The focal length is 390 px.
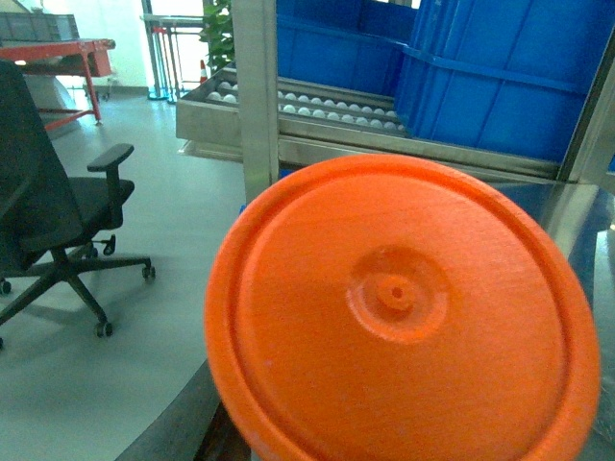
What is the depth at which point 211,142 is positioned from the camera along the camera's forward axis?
75.4 cm

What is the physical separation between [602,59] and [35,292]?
183.0 centimetres

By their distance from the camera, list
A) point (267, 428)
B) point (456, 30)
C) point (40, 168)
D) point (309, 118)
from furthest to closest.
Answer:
point (40, 168), point (309, 118), point (456, 30), point (267, 428)

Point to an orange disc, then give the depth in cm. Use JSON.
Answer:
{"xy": [404, 318], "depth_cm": 7.3}

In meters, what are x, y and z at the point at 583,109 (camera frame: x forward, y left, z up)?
(0.713, -0.498, 0.243)

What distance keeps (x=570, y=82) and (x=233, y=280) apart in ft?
2.928

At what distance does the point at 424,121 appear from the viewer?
796 millimetres

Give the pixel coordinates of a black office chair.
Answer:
[48,212]

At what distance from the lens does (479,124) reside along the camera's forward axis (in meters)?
0.793

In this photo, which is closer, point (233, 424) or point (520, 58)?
point (233, 424)

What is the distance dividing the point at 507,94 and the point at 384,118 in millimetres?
338

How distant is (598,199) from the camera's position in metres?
0.705

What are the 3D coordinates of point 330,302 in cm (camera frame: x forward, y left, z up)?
(7.4, -0.3, -1.2)

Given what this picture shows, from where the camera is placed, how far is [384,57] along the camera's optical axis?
116.0cm

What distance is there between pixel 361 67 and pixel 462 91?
1.631 feet

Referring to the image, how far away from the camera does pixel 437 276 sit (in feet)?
0.249

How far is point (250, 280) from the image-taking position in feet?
0.241

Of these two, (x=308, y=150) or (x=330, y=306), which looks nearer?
(x=330, y=306)

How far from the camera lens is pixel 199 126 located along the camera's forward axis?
0.728 meters
